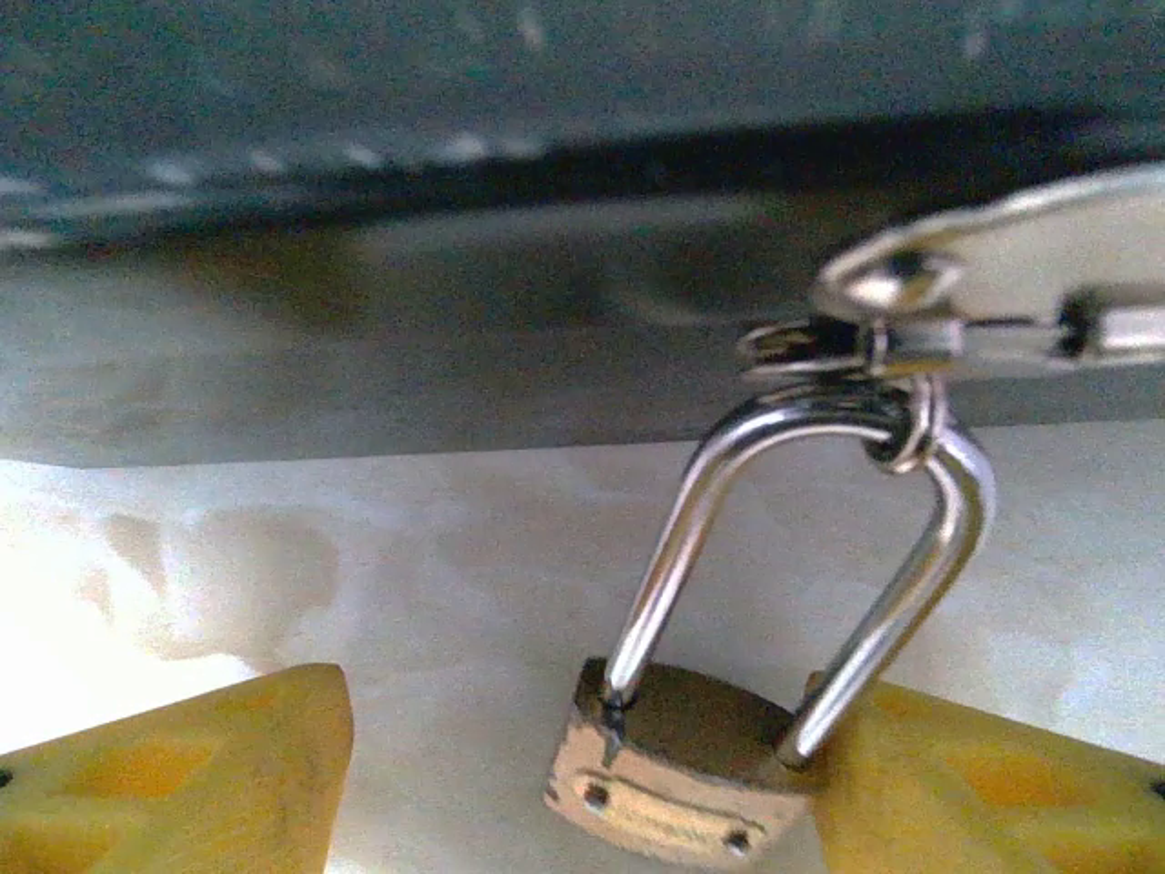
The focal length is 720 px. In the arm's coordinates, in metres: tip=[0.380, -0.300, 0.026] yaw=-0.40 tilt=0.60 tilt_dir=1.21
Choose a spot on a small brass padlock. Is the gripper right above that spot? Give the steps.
Small brass padlock: at (683, 756)
Where the gripper would land: (576, 704)
Error right in the picture ≈ 0.012 m
Error up in the picture ≈ -0.003 m
Picture right, in the arm's axes = (cos(yaw), sin(yaw)) = (cos(-0.40), sin(-0.40)) = (0.921, -0.389)
Picture up, in the arm's axes = (-sin(yaw), cos(yaw)) = (0.389, 0.921)
Move = error right * picture right + error up * picture up = 0.012 * (0.921, -0.389) + (-0.003) * (0.389, 0.921) = (0.010, -0.007) m
New position = tip + move = (0.380, -0.300) + (0.010, -0.007) = (0.390, -0.307) m
Distance to move = sqrt(0.010^2 + (-0.007)^2) = 0.012 m
Lined up (within 0.02 m)? 0.012 < 0.02, so yes
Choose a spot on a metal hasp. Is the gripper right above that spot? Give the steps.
Metal hasp: at (983, 292)
Where the gripper would land: (576, 704)
Error right in the picture ≈ 0.026 m
Error up in the picture ≈ 0.035 m
Picture right, in the arm's axes = (cos(yaw), sin(yaw)) = (cos(-0.40), sin(-0.40)) = (0.921, -0.389)
Picture up, in the arm's axes = (-sin(yaw), cos(yaw)) = (0.389, 0.921)
Move = error right * picture right + error up * picture up = 0.026 * (0.921, -0.389) + 0.035 * (0.389, 0.921) = (0.038, 0.022) m
New position = tip + move = (0.380, -0.300) + (0.038, 0.022) = (0.418, -0.278) m
Distance to move = sqrt(0.038^2 + 0.022^2) = 0.044 m
Lined up (within 0.02 m)? 0.044 >= 0.02, so no
